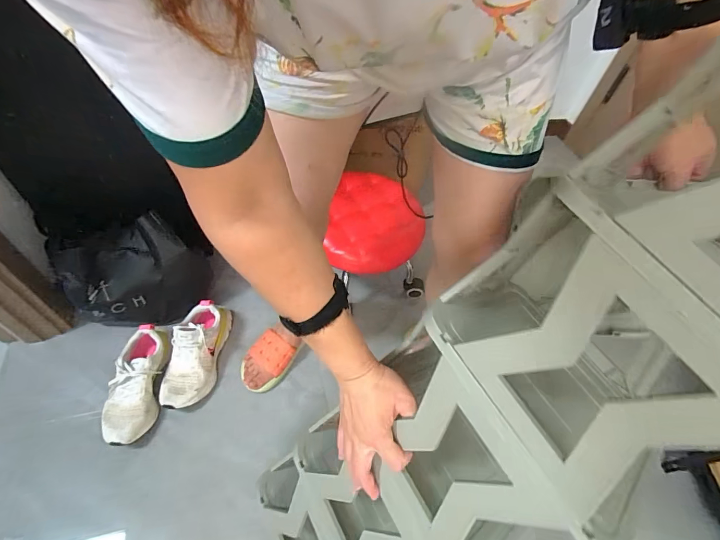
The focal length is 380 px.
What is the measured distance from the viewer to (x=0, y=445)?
2.519 feet

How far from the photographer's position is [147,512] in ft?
2.394

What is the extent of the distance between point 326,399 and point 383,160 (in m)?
0.570

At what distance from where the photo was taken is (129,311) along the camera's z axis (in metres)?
0.892

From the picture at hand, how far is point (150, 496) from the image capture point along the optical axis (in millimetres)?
744

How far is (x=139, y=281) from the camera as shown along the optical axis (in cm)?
87.5

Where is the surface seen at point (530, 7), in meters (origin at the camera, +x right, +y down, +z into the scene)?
(0.104, -0.161, 0.230)

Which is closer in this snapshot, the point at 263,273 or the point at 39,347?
the point at 263,273

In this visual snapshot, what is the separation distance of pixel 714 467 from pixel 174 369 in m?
1.164

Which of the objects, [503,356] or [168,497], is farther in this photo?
[168,497]

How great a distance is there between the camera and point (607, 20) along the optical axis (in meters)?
0.388

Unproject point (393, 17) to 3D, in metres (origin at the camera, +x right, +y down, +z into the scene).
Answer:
(0.019, -0.143, 0.213)

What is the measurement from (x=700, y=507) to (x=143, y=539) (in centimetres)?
114.7

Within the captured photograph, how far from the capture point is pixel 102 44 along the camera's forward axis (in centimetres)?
18.9

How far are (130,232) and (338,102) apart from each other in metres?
0.620

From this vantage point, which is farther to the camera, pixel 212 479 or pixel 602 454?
pixel 212 479

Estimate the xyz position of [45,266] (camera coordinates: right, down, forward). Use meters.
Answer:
(-0.716, -0.008, 0.856)

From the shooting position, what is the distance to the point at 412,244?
3.076 ft

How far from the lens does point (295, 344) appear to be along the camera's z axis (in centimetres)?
91.6

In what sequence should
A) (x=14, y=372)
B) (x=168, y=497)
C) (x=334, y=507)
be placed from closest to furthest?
1. (x=334, y=507)
2. (x=168, y=497)
3. (x=14, y=372)

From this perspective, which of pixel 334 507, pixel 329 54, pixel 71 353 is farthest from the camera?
pixel 71 353

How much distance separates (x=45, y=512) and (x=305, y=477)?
650 millimetres

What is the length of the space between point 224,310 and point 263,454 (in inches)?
14.08
